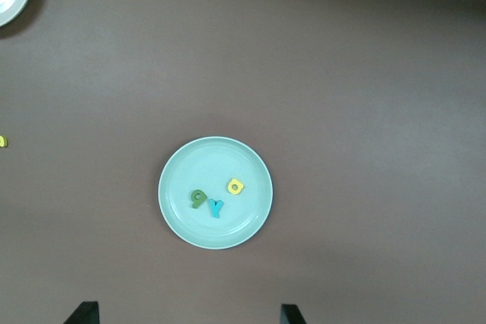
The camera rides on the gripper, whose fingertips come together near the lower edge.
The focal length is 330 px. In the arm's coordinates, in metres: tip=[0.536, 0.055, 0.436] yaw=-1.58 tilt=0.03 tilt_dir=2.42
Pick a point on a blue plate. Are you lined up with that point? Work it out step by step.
Blue plate: pixel (204, 165)
Where the gripper would land: (210, 192)
Error right in the image ≈ -0.010 m
Error up in the image ≈ 0.049 m
Image right, in the arm's axes = (cos(yaw), sin(yaw)) = (cos(-1.58), sin(-1.58)) = (-0.009, -1.000)
Image up, in the arm's axes = (-sin(yaw), cos(yaw)) = (1.000, -0.009)
Move = error right × image right + error up × image up = -0.010 × (-0.009, -1.000) + 0.049 × (1.000, -0.009) = (0.049, 0.010) m
New position = tip + move = (0.536, 0.055) + (0.049, 0.010) = (0.585, 0.065) m
Distance to move = √(0.049² + 0.010²) = 0.050 m
Lined up (within 0.02 m)? 0.050 ≥ 0.02, so no
